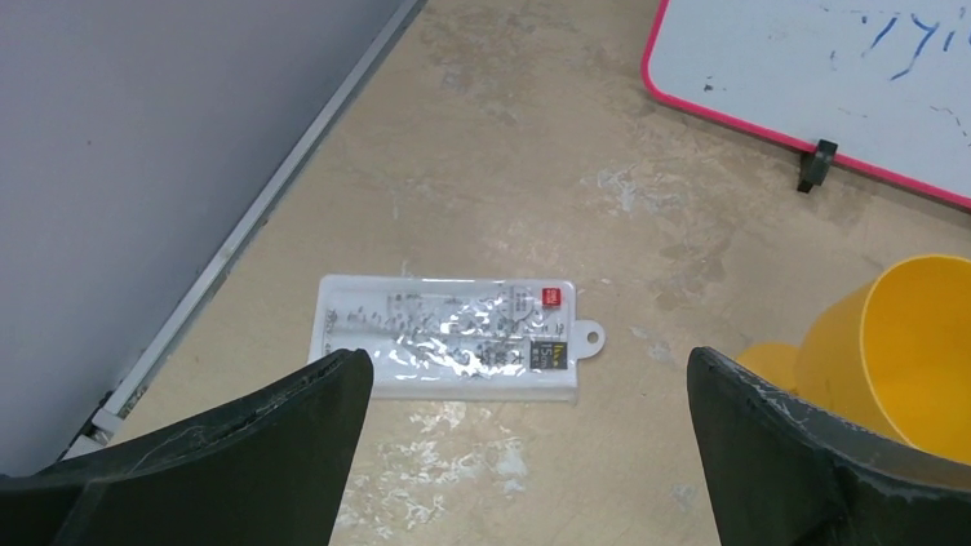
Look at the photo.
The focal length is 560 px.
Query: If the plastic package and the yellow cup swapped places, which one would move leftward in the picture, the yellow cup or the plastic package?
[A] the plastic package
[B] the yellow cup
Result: B
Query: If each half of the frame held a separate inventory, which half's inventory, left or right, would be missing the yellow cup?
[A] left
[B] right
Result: A
